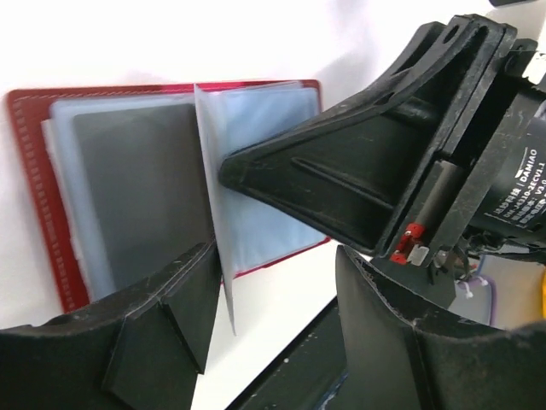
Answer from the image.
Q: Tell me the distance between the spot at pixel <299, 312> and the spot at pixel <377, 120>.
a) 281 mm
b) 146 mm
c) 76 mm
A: b
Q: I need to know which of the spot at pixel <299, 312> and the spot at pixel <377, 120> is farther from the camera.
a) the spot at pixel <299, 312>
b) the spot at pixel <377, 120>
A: a
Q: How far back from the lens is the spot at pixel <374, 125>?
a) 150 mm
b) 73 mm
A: a
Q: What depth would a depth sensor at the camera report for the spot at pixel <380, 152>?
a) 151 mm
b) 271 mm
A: a
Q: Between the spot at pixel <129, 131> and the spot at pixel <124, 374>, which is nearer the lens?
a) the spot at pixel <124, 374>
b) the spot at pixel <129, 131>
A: a
